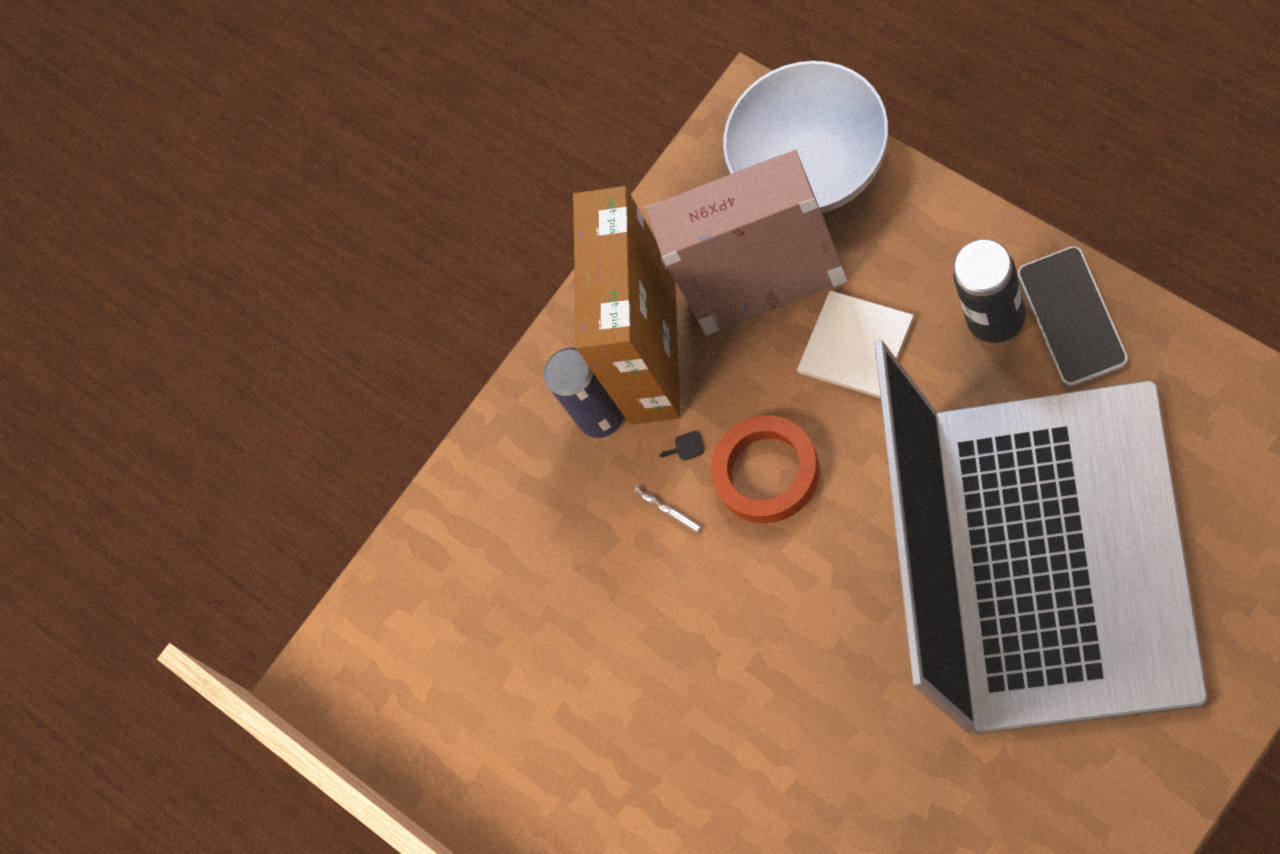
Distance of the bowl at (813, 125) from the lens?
2.50 m
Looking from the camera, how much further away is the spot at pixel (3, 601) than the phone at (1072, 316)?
1.10 m
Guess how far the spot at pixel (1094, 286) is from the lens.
2.36 m
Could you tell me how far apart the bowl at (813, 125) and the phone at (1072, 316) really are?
0.37 m
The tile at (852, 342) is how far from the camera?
2.40 m
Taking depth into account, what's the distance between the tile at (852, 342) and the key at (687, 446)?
0.20 m
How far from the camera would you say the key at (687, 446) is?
2.41 m
